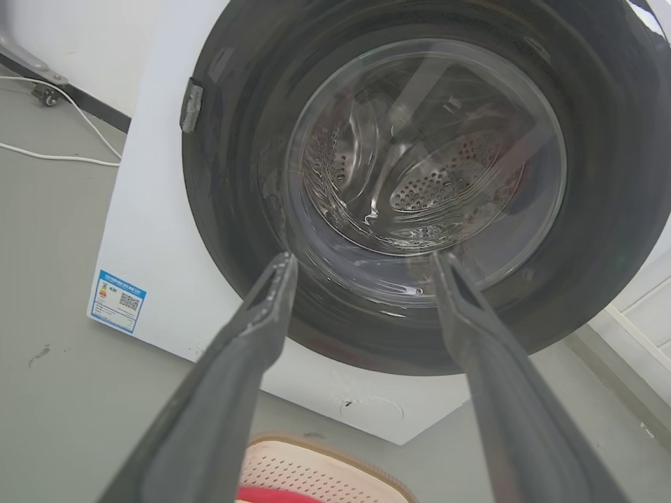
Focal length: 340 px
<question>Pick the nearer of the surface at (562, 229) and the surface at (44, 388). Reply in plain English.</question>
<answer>Pretty sure it's the surface at (562, 229).</answer>
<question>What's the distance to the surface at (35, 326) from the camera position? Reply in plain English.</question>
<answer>I'd say 57.7 cm.</answer>
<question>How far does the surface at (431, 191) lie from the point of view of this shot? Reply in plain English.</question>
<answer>Depth: 43.0 cm.</answer>
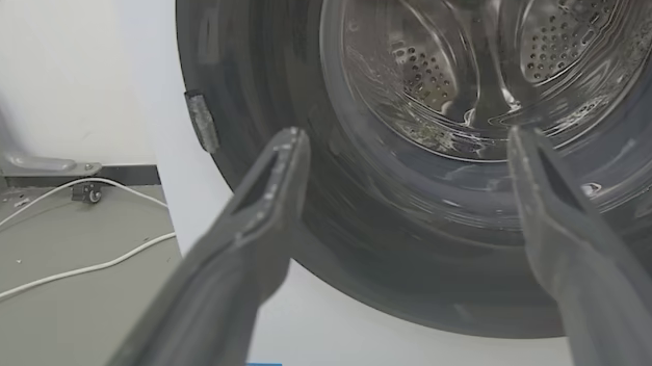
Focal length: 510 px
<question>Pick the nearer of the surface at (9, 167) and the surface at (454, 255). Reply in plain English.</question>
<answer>Pretty sure it's the surface at (454, 255).</answer>
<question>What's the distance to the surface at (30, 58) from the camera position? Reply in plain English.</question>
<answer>I'd say 115.1 cm.</answer>
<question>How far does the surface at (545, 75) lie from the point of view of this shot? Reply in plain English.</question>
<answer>Depth: 42.1 cm.</answer>
